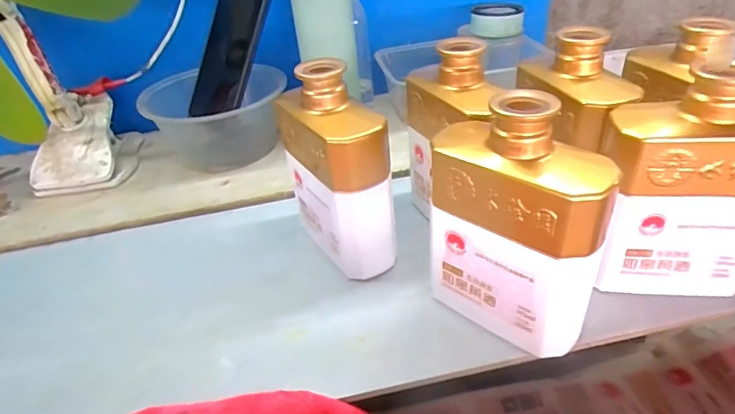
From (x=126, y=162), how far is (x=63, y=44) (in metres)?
0.133

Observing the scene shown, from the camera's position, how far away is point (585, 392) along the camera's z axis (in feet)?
1.376

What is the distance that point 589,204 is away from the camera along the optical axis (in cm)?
24.6

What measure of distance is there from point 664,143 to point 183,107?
0.454 metres

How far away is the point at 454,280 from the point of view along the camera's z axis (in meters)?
0.339

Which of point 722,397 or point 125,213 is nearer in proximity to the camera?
point 722,397

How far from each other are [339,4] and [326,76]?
180 millimetres

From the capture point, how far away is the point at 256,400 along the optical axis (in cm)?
28.4

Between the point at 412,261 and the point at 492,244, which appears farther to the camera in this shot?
the point at 412,261

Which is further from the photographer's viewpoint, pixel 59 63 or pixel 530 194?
pixel 59 63

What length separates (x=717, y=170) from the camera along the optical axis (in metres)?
0.285

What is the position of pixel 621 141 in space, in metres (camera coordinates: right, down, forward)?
(0.161, -0.041, 0.297)

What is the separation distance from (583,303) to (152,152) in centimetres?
46.0

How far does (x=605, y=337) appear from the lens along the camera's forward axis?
32.7 cm

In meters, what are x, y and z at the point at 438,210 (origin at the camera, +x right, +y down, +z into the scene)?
(0.048, 0.003, 0.319)

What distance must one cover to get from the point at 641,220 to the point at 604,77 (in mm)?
114

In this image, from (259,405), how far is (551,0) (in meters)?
0.638

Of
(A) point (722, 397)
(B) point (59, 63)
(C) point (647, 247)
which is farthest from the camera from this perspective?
(B) point (59, 63)

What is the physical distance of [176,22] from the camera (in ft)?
1.743

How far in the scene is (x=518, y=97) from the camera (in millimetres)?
266

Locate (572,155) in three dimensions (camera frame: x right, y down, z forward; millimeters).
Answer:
(117, -29, 266)

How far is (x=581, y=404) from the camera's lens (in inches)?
16.17

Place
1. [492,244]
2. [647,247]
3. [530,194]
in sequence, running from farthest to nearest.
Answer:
[647,247] → [492,244] → [530,194]
